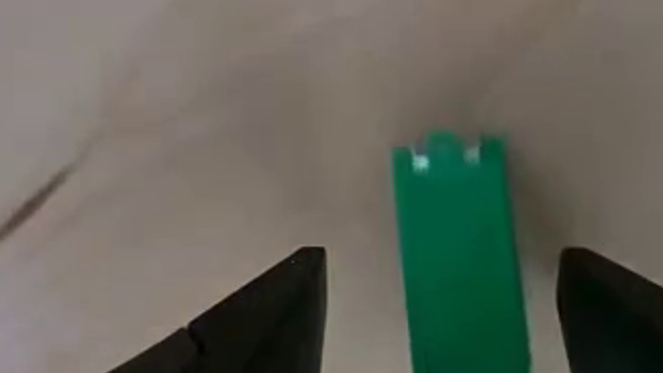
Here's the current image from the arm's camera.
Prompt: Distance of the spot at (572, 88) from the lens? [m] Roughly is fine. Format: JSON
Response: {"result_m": 0.11}

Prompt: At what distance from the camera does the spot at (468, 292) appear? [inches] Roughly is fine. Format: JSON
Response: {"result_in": 4}

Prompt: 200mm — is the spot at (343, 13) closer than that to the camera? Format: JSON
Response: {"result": true}

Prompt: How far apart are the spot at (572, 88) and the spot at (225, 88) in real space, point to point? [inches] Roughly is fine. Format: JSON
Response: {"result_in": 2}

